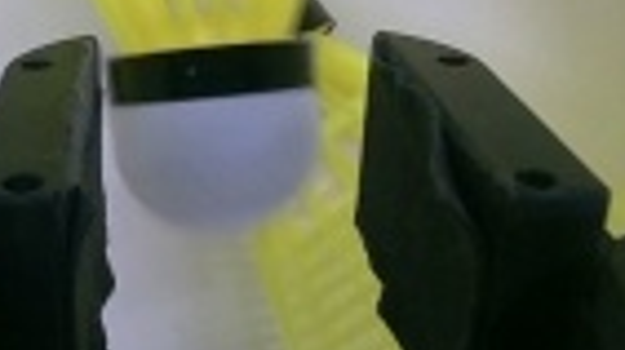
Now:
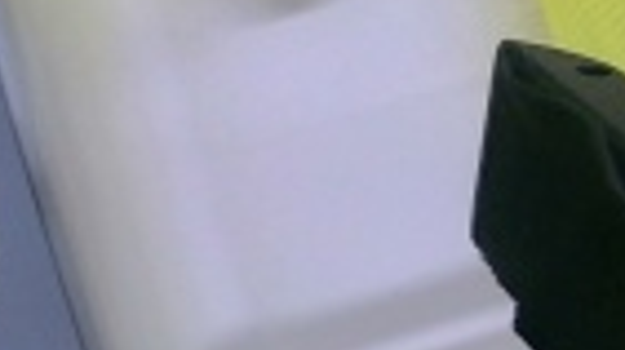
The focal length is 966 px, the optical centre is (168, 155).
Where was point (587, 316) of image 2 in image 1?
on the gripper
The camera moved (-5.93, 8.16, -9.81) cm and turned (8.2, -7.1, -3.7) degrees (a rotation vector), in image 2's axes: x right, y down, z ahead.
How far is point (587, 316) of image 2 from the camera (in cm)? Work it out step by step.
Same point in image 1: it moves with the camera, so can't triangulate
Estimated depth ≈ 9.0 cm
